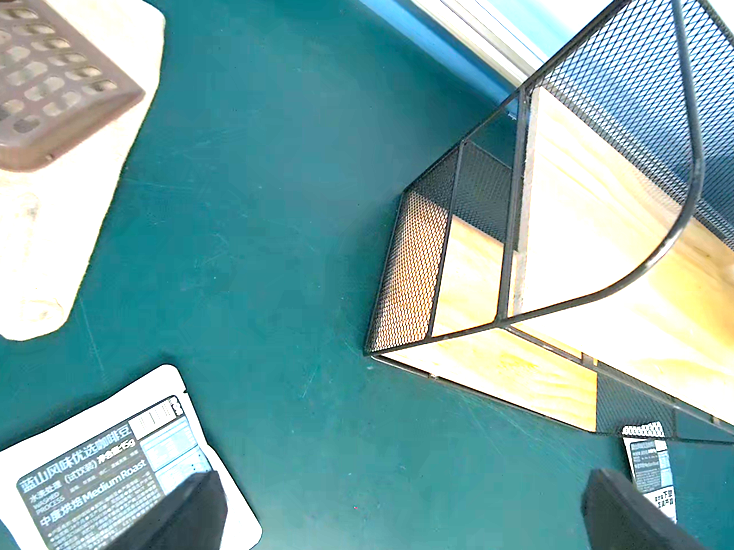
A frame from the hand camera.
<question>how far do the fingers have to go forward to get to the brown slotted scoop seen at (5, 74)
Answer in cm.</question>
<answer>17.7</answer>
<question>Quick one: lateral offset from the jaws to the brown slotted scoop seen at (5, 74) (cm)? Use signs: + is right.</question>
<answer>-22.9</answer>
